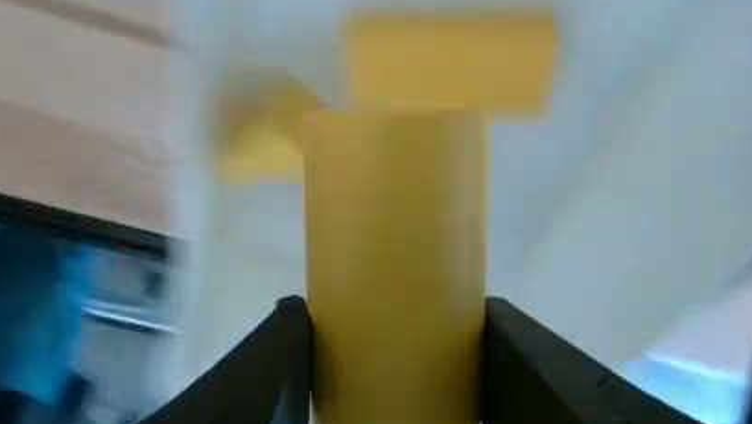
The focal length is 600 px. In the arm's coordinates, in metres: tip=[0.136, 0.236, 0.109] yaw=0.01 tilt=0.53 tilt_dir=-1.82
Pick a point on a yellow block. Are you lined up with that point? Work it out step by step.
Yellow block: pixel (395, 259)
Where the gripper would land: (379, 327)
Offset right in the picture ~ 0.001 m
Offset up in the picture ~ 0.025 m
Picture right, in the arm's axes = (cos(yaw), sin(yaw)) = (cos(0.01), sin(0.01)) = (1.000, 0.010)
Picture up, in the arm's axes = (-sin(yaw), cos(yaw)) = (-0.010, 1.000)
Move = offset right * picture right + offset up * picture up = 0.001 * (1.000, 0.010) + 0.025 * (-0.010, 1.000) = (0.001, 0.025) m
New position = tip + move = (0.136, 0.236) + (0.001, 0.025) = (0.137, 0.261) m
Distance to move = sqrt(0.001**2 + 0.025**2) = 0.025 m
Lined up (within 0.02 m)? 0.025 >= 0.02, so no
